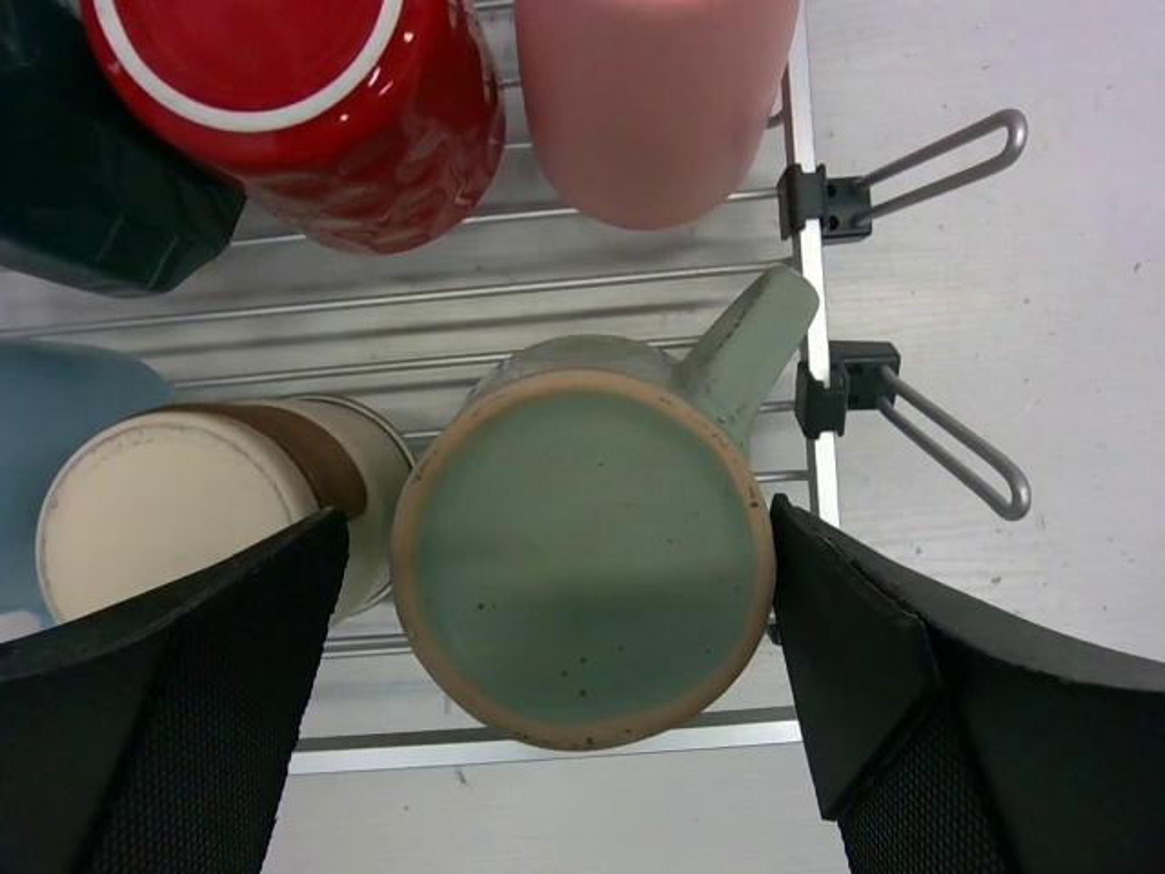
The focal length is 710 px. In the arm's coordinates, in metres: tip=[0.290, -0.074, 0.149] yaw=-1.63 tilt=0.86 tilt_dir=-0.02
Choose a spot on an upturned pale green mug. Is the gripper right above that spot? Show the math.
Upturned pale green mug: at (583, 556)
Where the gripper would land: (554, 559)
Offset right in the image ≈ 0.007 m
Offset up in the image ≈ 0.003 m
Image right, in the arm's axes = (cos(yaw), sin(yaw)) = (cos(-1.63), sin(-1.63)) = (-0.059, -0.998)
Image up, in the arm's axes = (-sin(yaw), cos(yaw)) = (0.998, -0.059)
Move = offset right · image right + offset up · image up = 0.007 · (-0.059, -0.998) + 0.003 · (0.998, -0.059) = (0.003, -0.007) m
New position = tip + move = (0.290, -0.074) + (0.003, -0.007) = (0.293, -0.081) m
Length of the move = √(0.003² + (-0.007)²) = 0.008 m
Lined up (within 0.02 m)? 0.008 < 0.02, so yes
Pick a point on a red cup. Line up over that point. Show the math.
Red cup: at (310, 110)
Where the gripper would land: (554, 559)
Offset right in the image ≈ -0.053 m
Offset up in the image ≈ 0.096 m
Image right, in the arm's axes = (cos(yaw), sin(yaw)) = (cos(-1.63), sin(-1.63)) = (-0.059, -0.998)
Image up, in the arm's axes = (-sin(yaw), cos(yaw)) = (0.998, -0.059)
Move = offset right · image right + offset up · image up = -0.053 · (-0.059, -0.998) + 0.096 · (0.998, -0.059) = (0.099, 0.047) m
New position = tip + move = (0.290, -0.074) + (0.099, 0.047) = (0.389, -0.027) m
Length of the move = √(0.099² + 0.047²) = 0.110 m
Already lined up (within 0.02 m)? 0.110 ≥ 0.02, so no
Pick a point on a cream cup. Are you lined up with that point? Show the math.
Cream cup: at (173, 519)
Where the gripper would land: (554, 559)
Offset right in the image ≈ -0.085 m
Offset up in the image ≈ 0.007 m
Image right, in the arm's axes = (cos(yaw), sin(yaw)) = (cos(-1.63), sin(-1.63)) = (-0.059, -0.998)
Image up, in the arm's axes = (-sin(yaw), cos(yaw)) = (0.998, -0.059)
Move = offset right · image right + offset up · image up = -0.085 · (-0.059, -0.998) + 0.007 · (0.998, -0.059) = (0.012, 0.084) m
New position = tip + move = (0.290, -0.074) + (0.012, 0.084) = (0.302, 0.010) m
Length of the move = √(0.012² + 0.084²) = 0.085 m
Lined up (within 0.02 m)? 0.085 ≥ 0.02, so no
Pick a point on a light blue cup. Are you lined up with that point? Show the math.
Light blue cup: at (55, 401)
Where the gripper would land: (554, 559)
Offset right in the image ≈ -0.136 m
Offset up in the image ≈ 0.036 m
Image right, in the arm's axes = (cos(yaw), sin(yaw)) = (cos(-1.63), sin(-1.63)) = (-0.059, -0.998)
Image up, in the arm's axes = (-sin(yaw), cos(yaw)) = (0.998, -0.059)
Move = offset right · image right + offset up · image up = -0.136 · (-0.059, -0.998) + 0.036 · (0.998, -0.059) = (0.044, 0.134) m
New position = tip + move = (0.290, -0.074) + (0.044, 0.134) = (0.334, 0.060) m
Length of the move = √(0.044² + 0.134²) = 0.141 m
Lined up (within 0.02 m)? 0.141 ≥ 0.02, so no
